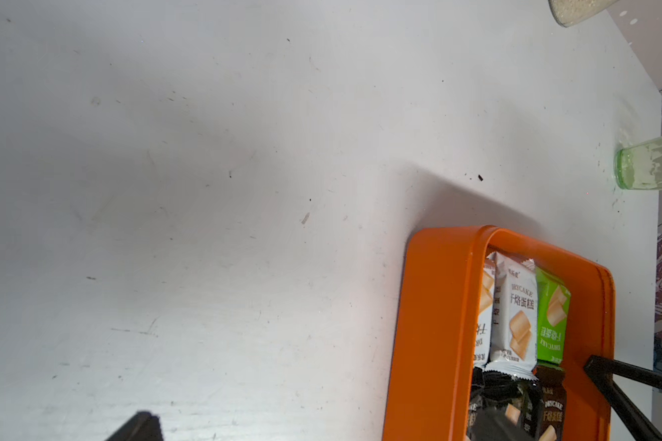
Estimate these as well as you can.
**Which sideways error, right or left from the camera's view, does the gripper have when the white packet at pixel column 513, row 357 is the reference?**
left

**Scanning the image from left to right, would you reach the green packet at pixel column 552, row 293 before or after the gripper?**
after

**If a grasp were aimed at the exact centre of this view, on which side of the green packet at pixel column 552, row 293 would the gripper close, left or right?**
left

